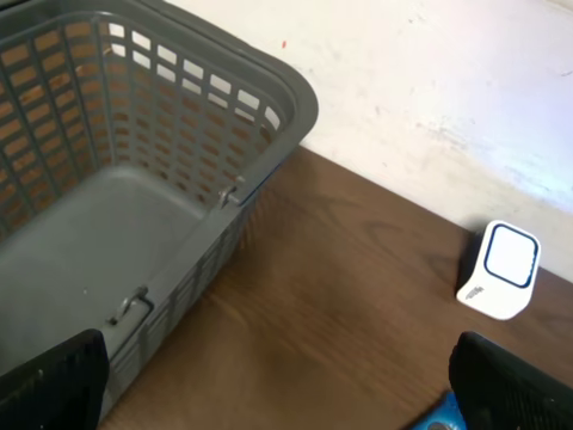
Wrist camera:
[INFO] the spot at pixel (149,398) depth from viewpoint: 428 mm.
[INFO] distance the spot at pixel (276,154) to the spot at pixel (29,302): 347 mm.
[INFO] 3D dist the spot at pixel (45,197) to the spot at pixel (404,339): 505 mm.
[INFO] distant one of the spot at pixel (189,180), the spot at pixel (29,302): The spot at pixel (189,180).
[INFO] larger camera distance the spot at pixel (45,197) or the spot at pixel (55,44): The spot at pixel (45,197).
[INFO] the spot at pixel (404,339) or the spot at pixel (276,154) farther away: The spot at pixel (404,339).
